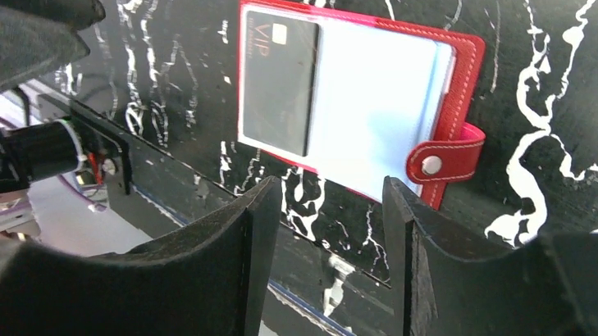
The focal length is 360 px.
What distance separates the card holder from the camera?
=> 0.197 m
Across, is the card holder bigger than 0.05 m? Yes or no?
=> Yes
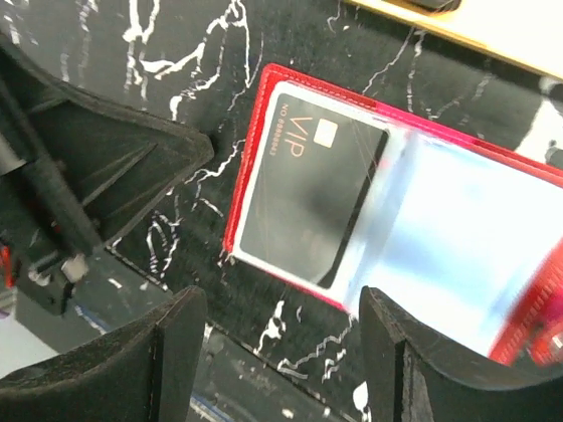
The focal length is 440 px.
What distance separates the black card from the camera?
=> 0.199 m
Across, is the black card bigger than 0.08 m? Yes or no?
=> No
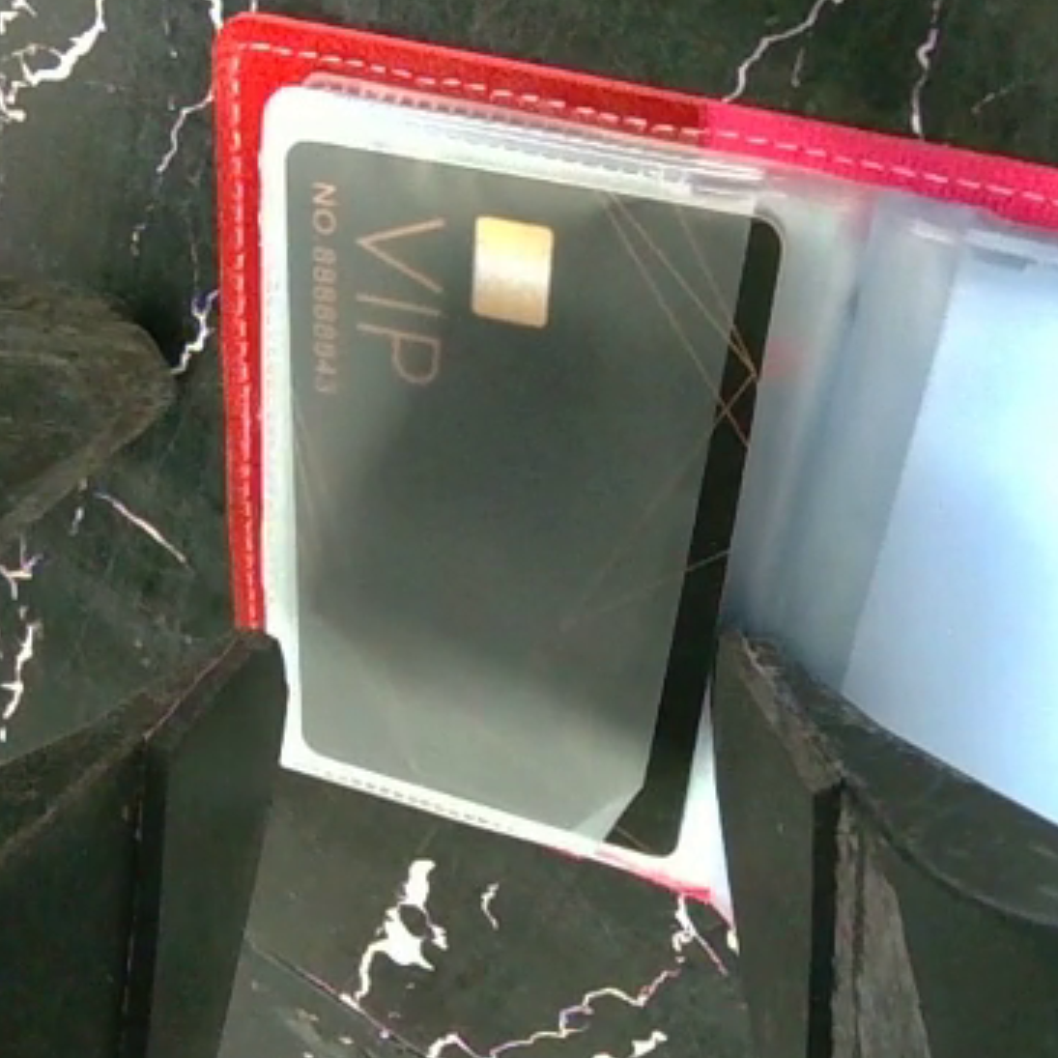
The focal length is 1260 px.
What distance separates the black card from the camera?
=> 0.133 m
